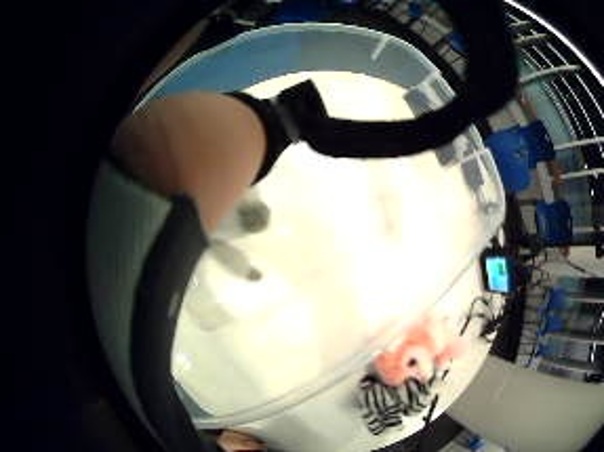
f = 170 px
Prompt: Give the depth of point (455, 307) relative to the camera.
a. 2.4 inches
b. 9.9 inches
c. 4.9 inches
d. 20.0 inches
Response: b.

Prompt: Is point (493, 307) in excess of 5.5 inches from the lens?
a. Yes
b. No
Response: a.

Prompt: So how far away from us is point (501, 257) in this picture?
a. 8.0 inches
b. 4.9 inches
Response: a.

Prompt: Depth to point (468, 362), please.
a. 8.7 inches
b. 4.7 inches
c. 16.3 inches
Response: a.

